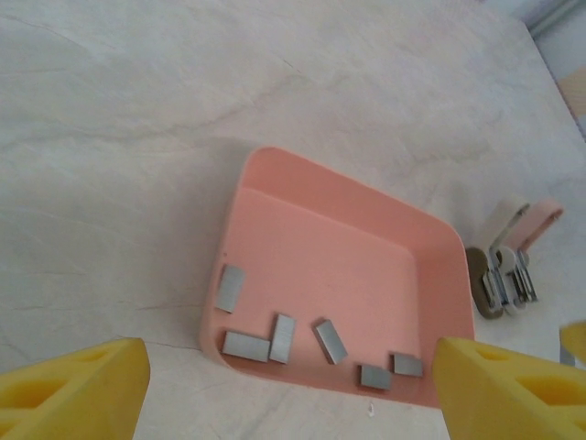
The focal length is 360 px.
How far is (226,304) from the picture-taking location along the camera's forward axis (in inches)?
8.17

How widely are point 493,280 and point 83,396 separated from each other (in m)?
0.333

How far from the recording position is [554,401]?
70 millimetres

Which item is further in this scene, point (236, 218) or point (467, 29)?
point (467, 29)

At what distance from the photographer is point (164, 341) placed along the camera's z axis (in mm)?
191

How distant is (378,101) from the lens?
1.199ft

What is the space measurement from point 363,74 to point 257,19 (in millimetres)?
119

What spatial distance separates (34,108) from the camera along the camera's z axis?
7.99 inches

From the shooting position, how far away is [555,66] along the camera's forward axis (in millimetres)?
718

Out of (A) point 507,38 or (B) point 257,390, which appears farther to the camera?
(A) point 507,38

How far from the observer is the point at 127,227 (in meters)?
0.203

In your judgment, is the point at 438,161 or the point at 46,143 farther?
the point at 438,161

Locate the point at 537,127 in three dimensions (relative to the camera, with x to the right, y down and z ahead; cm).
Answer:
(38.0, -14.2, 54.0)

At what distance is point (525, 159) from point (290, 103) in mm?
362

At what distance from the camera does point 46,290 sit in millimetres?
174

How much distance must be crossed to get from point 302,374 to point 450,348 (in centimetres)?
15.1

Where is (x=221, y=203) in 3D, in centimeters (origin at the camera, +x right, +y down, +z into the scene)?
(-4.4, -1.1, 23.7)

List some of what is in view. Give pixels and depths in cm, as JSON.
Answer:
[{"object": "opened stapler", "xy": [503, 276], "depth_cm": 32.5}]
